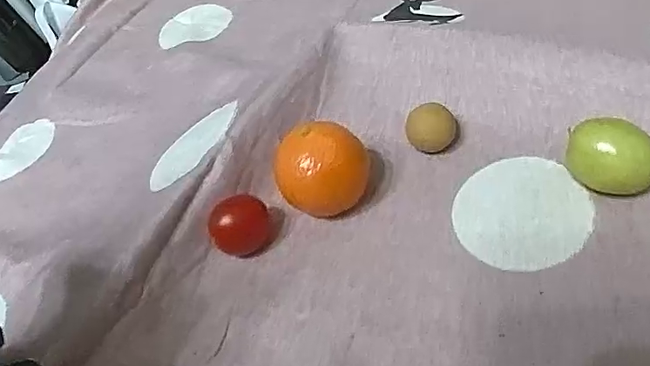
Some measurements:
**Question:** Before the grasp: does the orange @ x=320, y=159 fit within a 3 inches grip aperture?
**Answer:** Yes

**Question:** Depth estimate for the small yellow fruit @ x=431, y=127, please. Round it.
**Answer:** 26 centimeters

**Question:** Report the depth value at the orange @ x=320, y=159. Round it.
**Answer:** 24 centimeters

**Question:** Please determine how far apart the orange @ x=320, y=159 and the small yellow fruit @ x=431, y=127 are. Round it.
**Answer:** 6 centimeters

